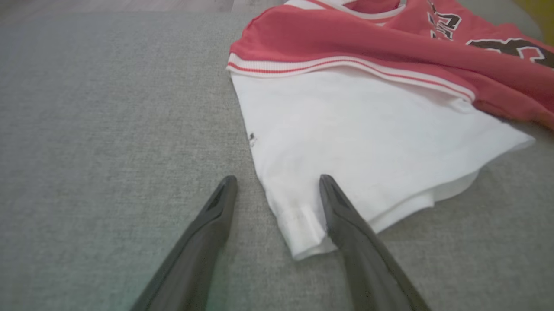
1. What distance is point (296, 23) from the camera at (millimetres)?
142 mm.
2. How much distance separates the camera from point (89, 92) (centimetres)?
12.4 cm.
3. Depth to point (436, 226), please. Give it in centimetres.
9.3 cm.
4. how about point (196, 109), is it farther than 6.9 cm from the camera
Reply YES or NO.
YES.
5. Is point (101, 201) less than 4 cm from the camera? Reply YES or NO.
NO.
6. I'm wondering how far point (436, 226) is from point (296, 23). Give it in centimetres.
14.6 cm.
